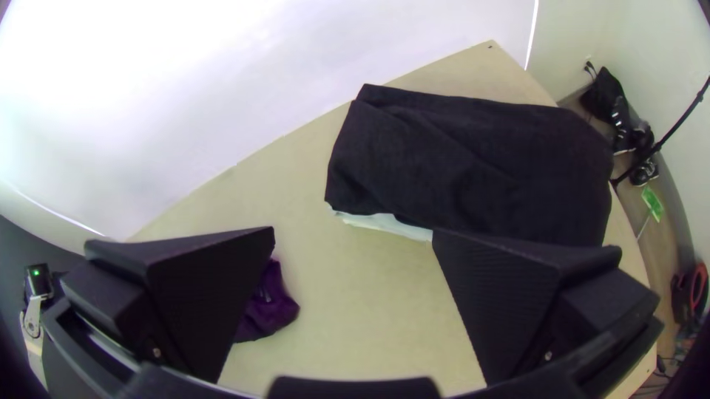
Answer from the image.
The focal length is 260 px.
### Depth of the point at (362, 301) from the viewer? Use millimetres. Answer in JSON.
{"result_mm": 310}

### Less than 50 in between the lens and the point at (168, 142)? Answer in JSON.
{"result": true}

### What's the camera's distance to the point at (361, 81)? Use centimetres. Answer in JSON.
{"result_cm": 58.1}

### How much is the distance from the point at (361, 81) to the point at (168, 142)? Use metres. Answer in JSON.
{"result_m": 0.509}

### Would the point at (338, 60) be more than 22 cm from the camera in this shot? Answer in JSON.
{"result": true}

